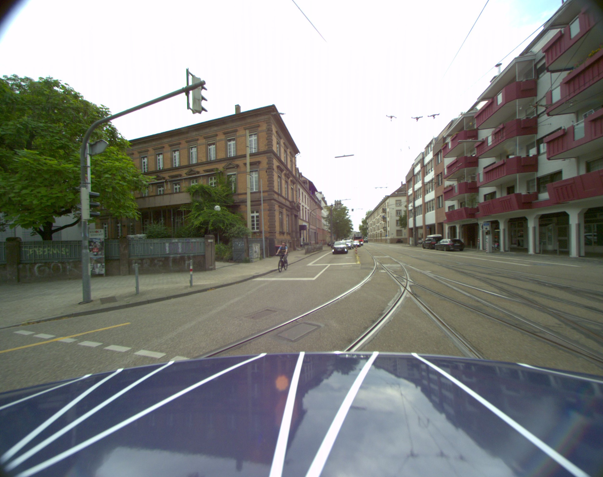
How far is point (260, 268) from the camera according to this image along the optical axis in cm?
1424

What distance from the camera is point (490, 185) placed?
1994 cm

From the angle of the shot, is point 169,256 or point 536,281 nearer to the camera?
point 536,281

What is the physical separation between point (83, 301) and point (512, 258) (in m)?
23.9

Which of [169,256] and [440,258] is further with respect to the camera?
[440,258]

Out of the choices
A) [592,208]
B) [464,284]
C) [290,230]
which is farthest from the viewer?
[290,230]

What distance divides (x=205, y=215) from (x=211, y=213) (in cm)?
54

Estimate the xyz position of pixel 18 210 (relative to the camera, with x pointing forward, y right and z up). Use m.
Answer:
(7.79, -10.04, 0.98)

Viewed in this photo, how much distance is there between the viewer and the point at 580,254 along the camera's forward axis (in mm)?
13339

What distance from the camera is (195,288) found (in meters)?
8.48

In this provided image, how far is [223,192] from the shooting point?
24464 millimetres

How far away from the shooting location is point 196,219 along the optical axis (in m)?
19.4

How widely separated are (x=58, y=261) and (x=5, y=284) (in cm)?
174

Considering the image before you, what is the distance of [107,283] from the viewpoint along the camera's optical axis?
9184 millimetres

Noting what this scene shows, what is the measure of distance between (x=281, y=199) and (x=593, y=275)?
75.6ft

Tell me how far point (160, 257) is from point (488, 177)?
2560 centimetres

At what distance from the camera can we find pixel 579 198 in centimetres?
1202

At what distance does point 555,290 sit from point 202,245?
1423 cm

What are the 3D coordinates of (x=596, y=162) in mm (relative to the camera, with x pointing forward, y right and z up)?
(12378, 16736, 4292)

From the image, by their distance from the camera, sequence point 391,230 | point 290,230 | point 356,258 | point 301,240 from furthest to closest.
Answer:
point 391,230 → point 301,240 → point 290,230 → point 356,258

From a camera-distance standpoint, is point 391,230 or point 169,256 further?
point 391,230

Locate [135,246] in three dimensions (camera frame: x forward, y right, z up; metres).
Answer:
(10.63, -8.10, -0.41)

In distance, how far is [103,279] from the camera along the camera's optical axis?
986cm
